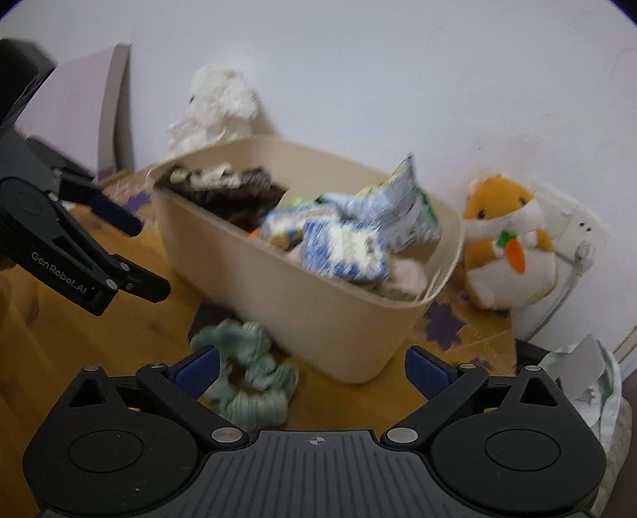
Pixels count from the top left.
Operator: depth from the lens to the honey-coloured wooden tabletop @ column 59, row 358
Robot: 20.9 cm
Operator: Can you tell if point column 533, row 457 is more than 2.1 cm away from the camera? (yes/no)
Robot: Yes
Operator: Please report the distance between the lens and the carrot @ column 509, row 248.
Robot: 29.1 cm
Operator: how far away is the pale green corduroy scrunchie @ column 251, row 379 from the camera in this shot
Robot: 21.8 cm
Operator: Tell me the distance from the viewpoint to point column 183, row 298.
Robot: 28.9 cm
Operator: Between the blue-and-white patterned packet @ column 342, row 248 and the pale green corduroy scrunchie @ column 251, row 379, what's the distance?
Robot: 11.7 cm
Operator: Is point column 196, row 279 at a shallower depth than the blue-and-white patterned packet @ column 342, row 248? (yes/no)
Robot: No
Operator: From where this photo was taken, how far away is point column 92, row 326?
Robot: 24.5 cm
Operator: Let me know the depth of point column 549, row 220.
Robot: 32.6 cm
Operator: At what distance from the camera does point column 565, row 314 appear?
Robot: 38.3 cm
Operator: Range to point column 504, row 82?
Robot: 25.7 cm
